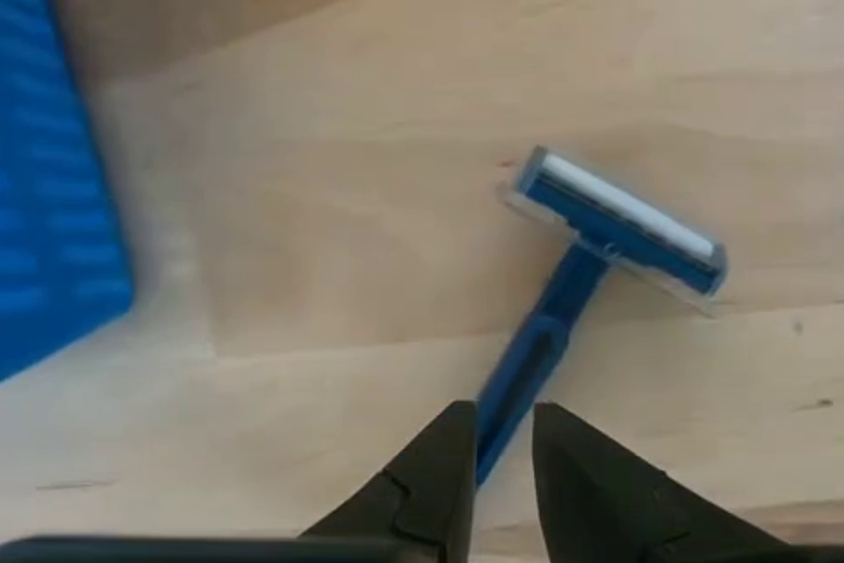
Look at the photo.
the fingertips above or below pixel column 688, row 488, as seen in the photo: above
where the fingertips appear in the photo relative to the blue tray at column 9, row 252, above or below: below
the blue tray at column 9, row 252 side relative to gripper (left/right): left
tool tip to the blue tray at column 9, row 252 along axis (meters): 0.006
